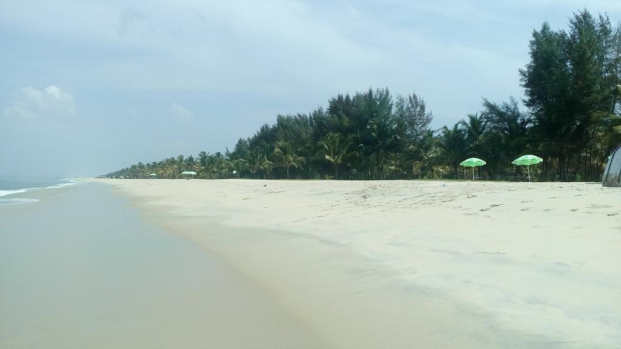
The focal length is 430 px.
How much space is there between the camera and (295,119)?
7262 cm

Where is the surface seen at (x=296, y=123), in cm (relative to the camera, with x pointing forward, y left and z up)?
(7100, 228, 856)

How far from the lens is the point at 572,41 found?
100ft

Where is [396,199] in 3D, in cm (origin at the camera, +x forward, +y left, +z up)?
(1423, -287, -84)

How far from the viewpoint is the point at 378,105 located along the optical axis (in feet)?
167

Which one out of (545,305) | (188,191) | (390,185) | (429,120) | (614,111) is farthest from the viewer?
(429,120)

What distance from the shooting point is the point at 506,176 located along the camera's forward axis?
41812mm

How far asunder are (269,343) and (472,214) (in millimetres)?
6753

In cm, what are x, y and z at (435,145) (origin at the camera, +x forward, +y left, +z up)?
(4628, -1363, 314)

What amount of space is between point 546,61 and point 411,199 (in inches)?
1037

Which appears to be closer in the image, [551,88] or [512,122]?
[551,88]

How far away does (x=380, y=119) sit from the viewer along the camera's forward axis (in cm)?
5000

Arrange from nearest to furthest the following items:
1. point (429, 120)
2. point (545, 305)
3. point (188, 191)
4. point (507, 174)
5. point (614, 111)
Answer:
point (545, 305), point (614, 111), point (188, 191), point (507, 174), point (429, 120)

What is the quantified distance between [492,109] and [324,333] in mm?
41109

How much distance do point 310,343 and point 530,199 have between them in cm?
848

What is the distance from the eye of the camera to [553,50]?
106 feet

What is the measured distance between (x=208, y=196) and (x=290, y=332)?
24.1 m

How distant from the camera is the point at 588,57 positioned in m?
29.1

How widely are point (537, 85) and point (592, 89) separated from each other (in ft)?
16.8

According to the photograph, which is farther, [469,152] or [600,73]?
[469,152]

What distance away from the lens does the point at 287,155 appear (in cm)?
6062

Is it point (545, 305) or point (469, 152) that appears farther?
point (469, 152)

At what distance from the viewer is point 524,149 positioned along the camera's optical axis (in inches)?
1414
